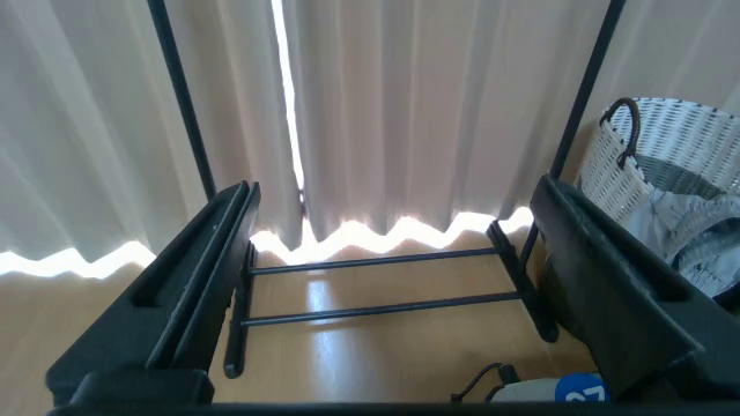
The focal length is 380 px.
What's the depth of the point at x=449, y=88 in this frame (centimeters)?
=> About 88.2 cm
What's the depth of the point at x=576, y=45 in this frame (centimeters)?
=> About 86.9 cm
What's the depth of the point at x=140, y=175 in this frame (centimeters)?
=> About 93.8 cm
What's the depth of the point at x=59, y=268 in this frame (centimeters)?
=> About 109.2 cm
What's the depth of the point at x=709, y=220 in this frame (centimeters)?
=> About 47.6 cm
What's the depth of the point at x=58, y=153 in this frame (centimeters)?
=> About 90.9 cm
